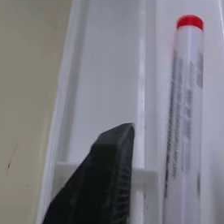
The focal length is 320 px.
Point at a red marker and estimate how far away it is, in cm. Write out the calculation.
Position in the image: (181, 146)
Opposite edges: (166, 153), (200, 154)
Span in pixels = sqrt((200 - 166)^2 + (154 - 153)^2) = 34 px
True span ≈ 1.4 cm
Depth = focal length * true span / span in pixels = 320 * 1.4 / 34 = 13.2 cm
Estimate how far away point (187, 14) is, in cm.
18.6
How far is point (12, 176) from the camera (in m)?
0.12
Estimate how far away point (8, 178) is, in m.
0.12
